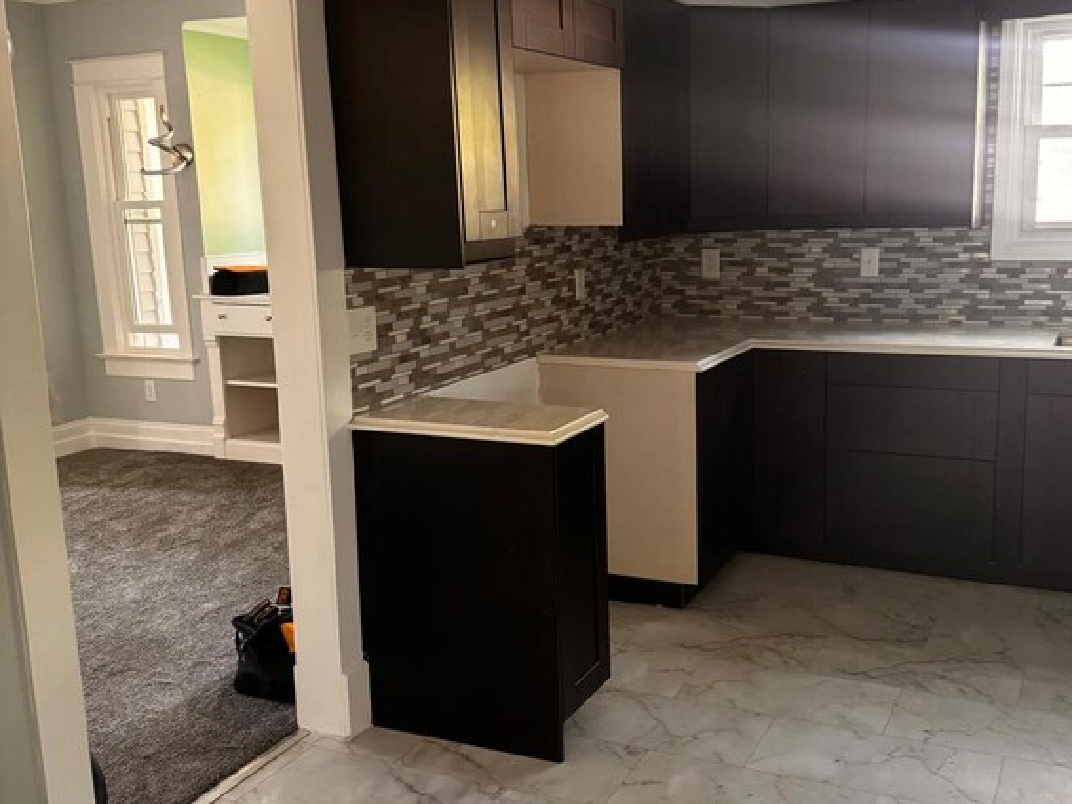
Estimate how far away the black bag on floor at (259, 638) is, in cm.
346.1
